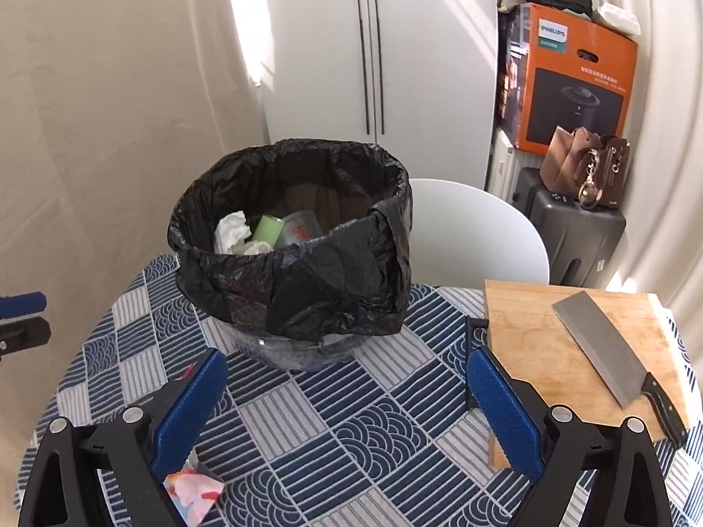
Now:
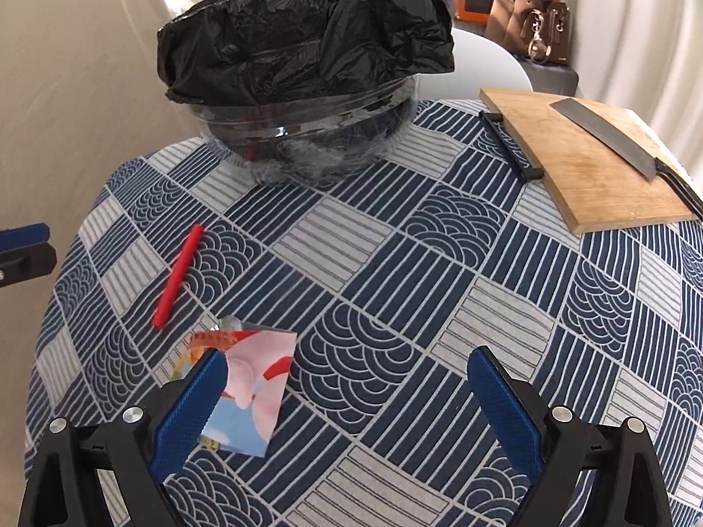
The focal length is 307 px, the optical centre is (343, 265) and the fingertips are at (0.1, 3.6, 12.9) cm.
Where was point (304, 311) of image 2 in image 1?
[243, 464]
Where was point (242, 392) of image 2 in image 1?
[186, 496]
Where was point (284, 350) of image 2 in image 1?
[216, 488]
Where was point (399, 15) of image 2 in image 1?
[340, 293]
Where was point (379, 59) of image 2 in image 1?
[327, 318]
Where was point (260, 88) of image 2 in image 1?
[231, 316]
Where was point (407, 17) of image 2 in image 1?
[349, 294]
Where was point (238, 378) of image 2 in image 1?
[185, 489]
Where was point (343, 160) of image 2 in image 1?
[302, 366]
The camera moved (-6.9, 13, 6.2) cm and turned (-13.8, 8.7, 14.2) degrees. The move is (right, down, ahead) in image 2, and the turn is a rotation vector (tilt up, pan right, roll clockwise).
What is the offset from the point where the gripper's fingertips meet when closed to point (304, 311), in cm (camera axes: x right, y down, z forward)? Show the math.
Same point in image 1: (243, 464)
Lens distortion: too large to triangulate
Depth ≈ 21.9 cm
Right of the camera = (x − centre x) × depth / focal length = (304 − 343) × 21.9 / 307 = -2.8 cm
Down from the camera = (y − centre y) × depth / focal length = (311 − 265) × 21.9 / 307 = 3.3 cm
From the fingertips = (right, down, depth) − fingertips = (-2.8, 3.3, 21.9) − (0.1, 3.6, 12.9) = (-2.9, -0.3, 9.0) cm
Is that point where the fingertips would close? no
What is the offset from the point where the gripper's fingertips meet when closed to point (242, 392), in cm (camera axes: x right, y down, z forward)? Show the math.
Same point in image 1: (186, 496)
Lens distortion: too large to triangulate
Depth ≈ 17.4 cm
Right of the camera ≈ -6.4 cm
Down from the camera ≈ 8.0 cm
From the fingertips = (right, down, depth) − fingertips = (-6.4, 8.0, 17.4) − (0.1, 3.6, 12.9) = (-6.5, 4.4, 4.5) cm
Is that point where the fingertips would close? no
